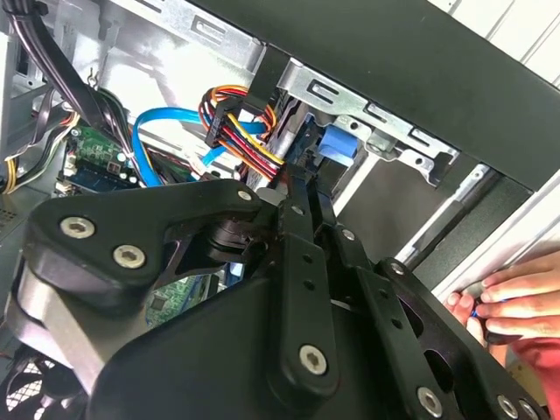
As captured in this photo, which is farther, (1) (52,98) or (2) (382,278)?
(1) (52,98)

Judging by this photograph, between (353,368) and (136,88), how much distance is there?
29.8cm

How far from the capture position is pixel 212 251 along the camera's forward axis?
0.367 ft

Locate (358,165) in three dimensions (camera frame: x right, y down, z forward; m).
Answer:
(0.039, -0.021, 0.167)

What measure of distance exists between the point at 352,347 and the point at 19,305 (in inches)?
2.91

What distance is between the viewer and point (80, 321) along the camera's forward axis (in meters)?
0.064

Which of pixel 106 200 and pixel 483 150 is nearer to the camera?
pixel 106 200

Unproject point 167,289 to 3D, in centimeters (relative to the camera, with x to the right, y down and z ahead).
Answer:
(-13.0, 9.5, 40.7)

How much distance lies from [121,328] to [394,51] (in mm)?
120

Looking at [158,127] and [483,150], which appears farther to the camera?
[158,127]

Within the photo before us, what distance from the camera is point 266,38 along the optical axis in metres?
0.121

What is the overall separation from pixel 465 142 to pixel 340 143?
5.1cm

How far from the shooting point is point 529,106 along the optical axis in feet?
0.433

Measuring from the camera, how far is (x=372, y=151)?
6.30 inches

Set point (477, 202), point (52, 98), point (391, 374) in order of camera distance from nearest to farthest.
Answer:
point (391, 374) → point (477, 202) → point (52, 98)

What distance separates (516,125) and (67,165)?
0.333m

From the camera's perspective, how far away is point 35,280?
0.067 m

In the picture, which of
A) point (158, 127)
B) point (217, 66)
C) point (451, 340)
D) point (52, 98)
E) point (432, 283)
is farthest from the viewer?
point (158, 127)

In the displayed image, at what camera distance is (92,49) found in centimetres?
22.6

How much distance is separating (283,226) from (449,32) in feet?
0.292

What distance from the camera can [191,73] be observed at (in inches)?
11.50

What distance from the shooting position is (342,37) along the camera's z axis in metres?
0.120

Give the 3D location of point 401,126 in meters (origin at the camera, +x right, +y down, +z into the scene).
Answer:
(0.050, -0.033, 0.141)
